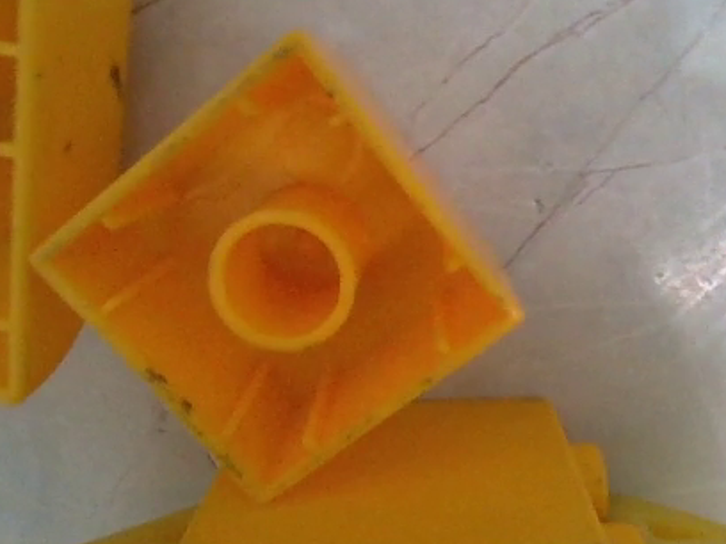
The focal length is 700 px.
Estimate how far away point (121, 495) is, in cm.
9.3
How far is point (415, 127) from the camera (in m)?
0.080
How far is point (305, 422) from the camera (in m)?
0.073
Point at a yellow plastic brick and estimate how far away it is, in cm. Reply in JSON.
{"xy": [273, 267], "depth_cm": 7.4}
